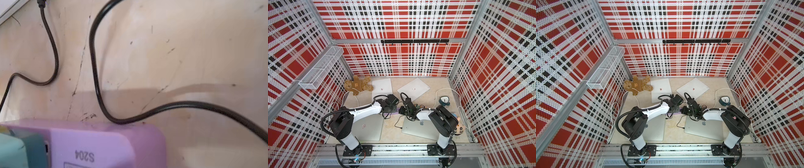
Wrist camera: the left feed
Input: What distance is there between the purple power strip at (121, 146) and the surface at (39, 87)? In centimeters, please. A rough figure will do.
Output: 10 centimeters
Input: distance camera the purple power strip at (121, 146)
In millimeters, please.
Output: 87 millimeters
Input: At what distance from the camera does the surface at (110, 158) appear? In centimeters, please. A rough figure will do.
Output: 9 centimeters
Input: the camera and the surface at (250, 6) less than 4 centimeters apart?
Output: no
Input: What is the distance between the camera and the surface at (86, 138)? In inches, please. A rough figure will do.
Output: 4 inches
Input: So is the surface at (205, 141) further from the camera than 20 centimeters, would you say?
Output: no
